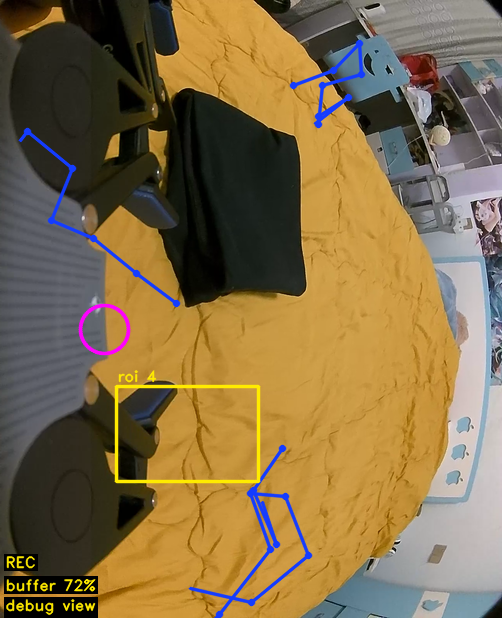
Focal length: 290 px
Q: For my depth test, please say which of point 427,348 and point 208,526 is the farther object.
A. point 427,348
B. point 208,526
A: A. point 427,348
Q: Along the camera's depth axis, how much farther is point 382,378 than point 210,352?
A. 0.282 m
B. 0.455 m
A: B. 0.455 m
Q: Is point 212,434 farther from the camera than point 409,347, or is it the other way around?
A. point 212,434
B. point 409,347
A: B. point 409,347
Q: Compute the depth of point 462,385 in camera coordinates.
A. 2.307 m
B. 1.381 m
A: B. 1.381 m
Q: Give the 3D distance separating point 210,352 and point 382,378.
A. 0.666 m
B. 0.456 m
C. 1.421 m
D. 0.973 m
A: A. 0.666 m
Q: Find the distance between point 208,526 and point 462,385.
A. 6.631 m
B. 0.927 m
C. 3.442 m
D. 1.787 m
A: D. 1.787 m
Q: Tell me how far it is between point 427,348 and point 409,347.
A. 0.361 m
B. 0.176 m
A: B. 0.176 m
